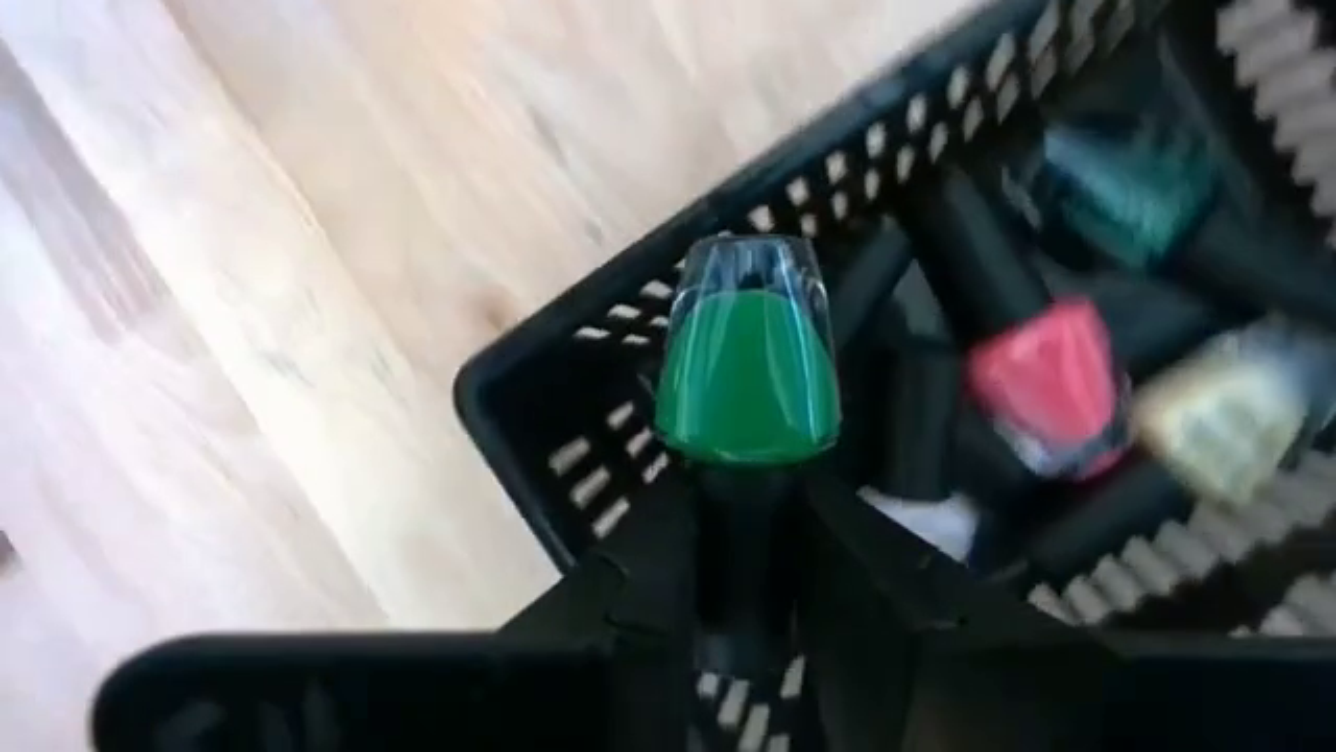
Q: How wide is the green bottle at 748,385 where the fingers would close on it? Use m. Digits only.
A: 0.022
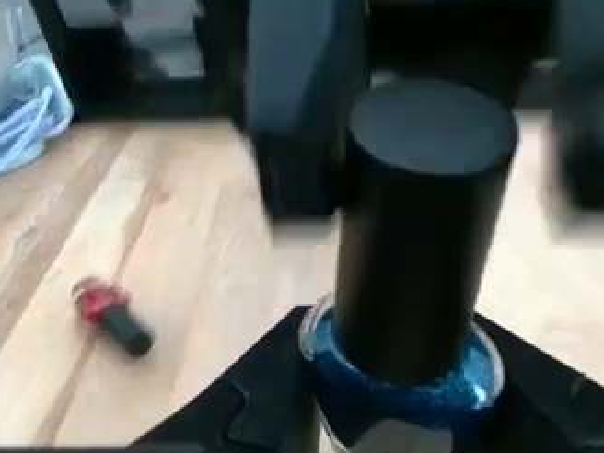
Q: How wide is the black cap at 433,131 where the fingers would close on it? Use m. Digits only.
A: 0.017
